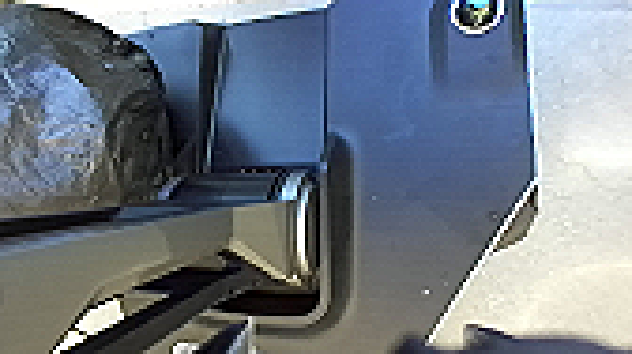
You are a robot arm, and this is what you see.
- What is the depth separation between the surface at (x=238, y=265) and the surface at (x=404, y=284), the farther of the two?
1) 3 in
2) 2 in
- 1)
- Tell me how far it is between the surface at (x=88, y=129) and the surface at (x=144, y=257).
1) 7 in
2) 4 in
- 1)
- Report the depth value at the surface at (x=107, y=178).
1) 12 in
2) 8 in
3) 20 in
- 1)
